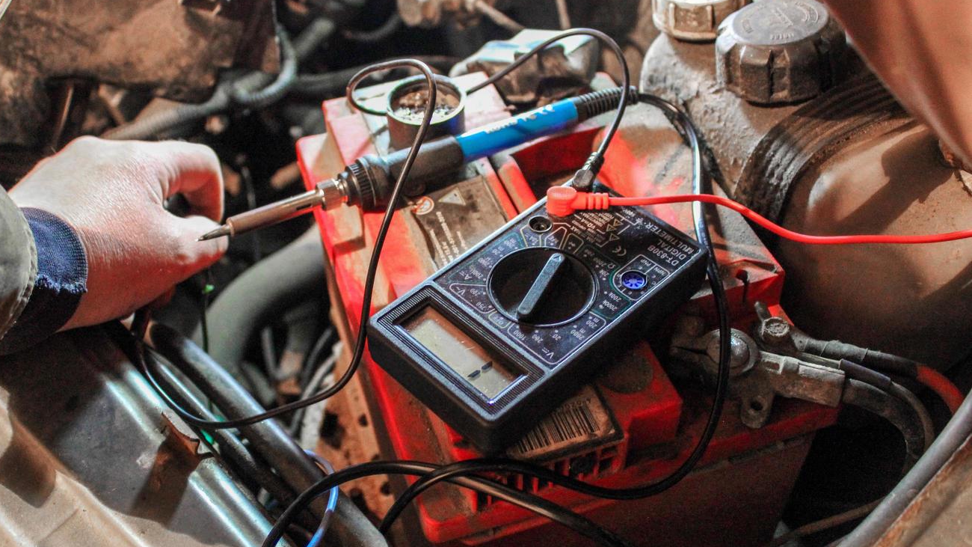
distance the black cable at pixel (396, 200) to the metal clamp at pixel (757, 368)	6 inches.
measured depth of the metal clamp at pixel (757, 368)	16 inches.
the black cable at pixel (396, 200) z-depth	18 inches.
